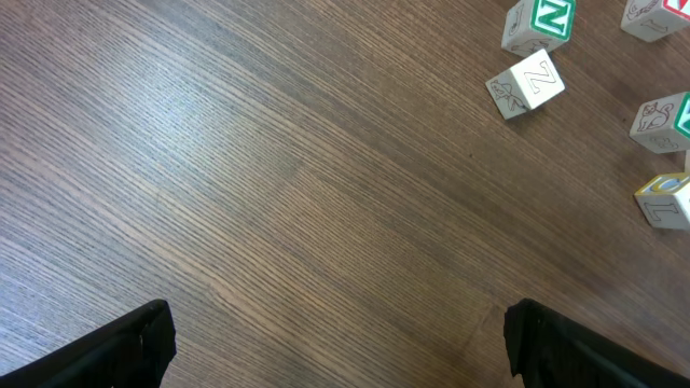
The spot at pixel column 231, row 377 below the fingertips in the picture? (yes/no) yes
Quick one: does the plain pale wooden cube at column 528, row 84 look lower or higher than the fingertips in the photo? higher
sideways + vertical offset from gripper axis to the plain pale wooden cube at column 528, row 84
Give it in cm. 11.8cm right, 3.7cm up
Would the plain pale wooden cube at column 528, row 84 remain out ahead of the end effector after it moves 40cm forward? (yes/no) no
